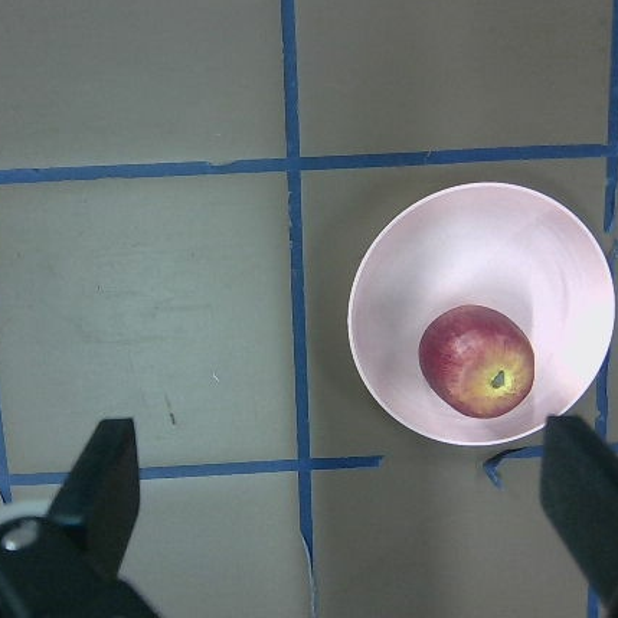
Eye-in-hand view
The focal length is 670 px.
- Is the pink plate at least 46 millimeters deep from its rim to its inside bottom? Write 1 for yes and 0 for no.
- 0
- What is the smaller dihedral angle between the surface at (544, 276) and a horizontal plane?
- ~8 deg
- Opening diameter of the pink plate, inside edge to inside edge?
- ~187 millimeters
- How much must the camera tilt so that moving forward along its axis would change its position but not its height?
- ~77 deg
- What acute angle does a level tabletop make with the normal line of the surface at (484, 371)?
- ~85 deg
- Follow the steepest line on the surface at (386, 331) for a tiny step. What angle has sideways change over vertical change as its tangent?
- ~74 deg
